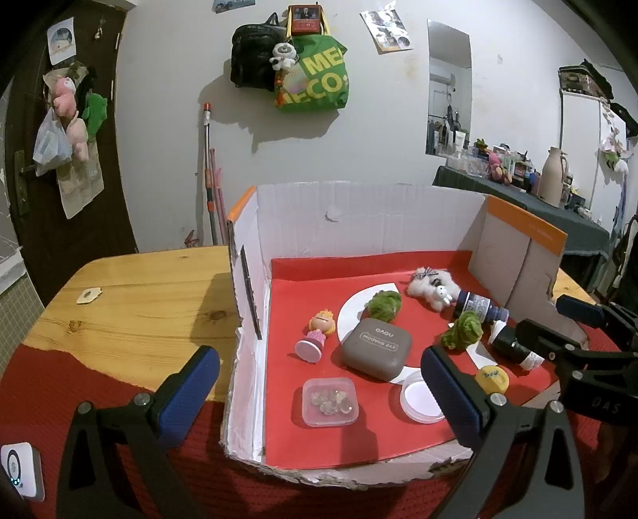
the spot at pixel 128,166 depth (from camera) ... 99.4 cm
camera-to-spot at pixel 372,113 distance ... 99.1 cm
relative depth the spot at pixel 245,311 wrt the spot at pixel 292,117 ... -82.3 cm
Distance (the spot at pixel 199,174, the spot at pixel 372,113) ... 93.6 cm
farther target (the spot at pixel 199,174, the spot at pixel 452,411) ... The spot at pixel 199,174
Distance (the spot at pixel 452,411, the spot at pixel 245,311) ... 13.9 cm
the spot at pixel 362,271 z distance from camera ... 27.4 cm
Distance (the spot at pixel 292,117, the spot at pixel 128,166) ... 98.7 cm
